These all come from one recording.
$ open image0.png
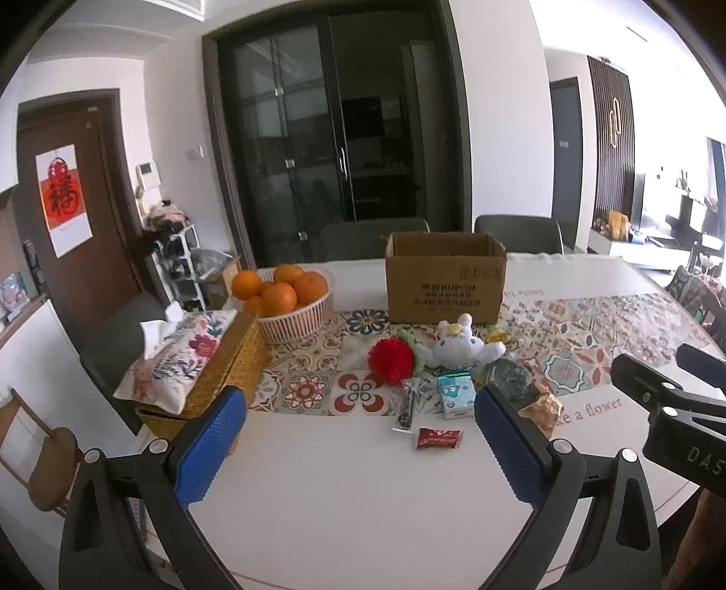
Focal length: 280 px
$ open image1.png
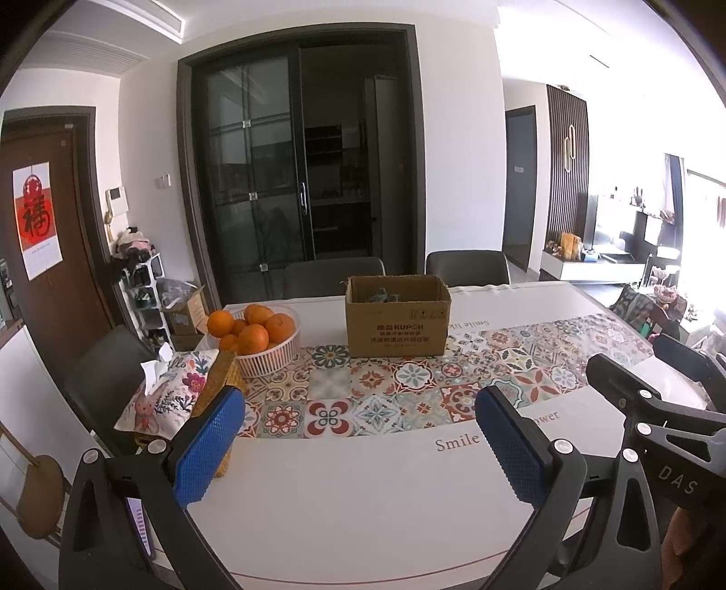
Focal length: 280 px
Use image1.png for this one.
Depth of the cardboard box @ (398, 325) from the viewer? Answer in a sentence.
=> In camera coordinates, the cardboard box @ (398, 325) has a depth of 61.6 cm.
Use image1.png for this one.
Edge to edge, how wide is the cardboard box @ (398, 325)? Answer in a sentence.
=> For the cardboard box @ (398, 325), the width is 23.2 cm.
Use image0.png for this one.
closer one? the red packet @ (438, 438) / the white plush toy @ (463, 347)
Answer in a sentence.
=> From the camera's viewpoint, the closer of the red packet @ (438, 438) and the white plush toy @ (463, 347) is the red packet.
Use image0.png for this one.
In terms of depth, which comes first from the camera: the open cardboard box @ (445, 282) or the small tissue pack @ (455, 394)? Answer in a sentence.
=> When the open cardboard box @ (445, 282) and the small tissue pack @ (455, 394) are compared by distance to the camera, the closer is the small tissue pack.
